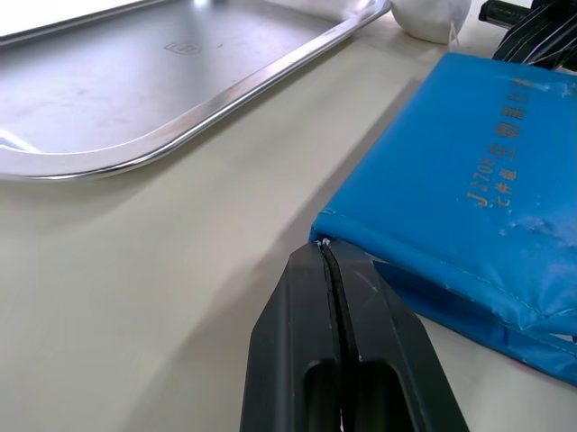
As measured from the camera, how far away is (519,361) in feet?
0.333

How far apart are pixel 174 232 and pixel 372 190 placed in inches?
2.72

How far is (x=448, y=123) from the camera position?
14.4cm

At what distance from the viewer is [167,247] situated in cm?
11.9

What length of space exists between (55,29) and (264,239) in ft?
0.812

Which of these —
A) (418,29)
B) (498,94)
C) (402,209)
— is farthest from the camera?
(418,29)

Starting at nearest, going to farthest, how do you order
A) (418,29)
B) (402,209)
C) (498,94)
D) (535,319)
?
(535,319) → (402,209) → (498,94) → (418,29)

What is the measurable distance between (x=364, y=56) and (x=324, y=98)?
7.7 cm

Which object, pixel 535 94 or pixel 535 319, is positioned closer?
pixel 535 319

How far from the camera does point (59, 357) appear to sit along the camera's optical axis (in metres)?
0.092

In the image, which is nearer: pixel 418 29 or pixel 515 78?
pixel 515 78

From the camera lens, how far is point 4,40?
0.229 m

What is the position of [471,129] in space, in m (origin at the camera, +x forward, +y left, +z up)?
(0.141, -0.073, 0.034)

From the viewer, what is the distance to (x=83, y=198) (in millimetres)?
132

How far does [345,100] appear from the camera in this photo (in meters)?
0.200

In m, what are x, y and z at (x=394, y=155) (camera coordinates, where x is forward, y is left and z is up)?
(0.127, -0.038, 0.021)

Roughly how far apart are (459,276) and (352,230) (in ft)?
0.099

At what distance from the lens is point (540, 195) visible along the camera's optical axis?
114mm

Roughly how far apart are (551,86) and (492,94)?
34mm

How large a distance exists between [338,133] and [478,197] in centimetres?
7.9

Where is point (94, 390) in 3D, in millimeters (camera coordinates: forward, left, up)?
(87, 49, -44)

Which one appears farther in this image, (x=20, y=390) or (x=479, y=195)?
(x=479, y=195)

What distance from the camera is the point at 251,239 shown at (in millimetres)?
124
